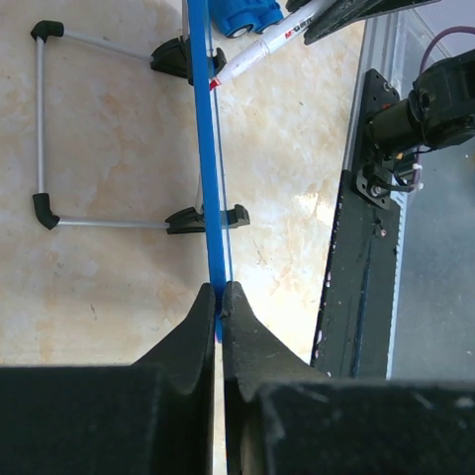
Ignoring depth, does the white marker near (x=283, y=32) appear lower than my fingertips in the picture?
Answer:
No.
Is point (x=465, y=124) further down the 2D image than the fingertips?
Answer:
No.
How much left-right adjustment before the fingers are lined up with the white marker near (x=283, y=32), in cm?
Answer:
It's 2.9 cm right.
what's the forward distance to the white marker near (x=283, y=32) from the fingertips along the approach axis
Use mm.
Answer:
Roughly 122 mm ahead of the tips.
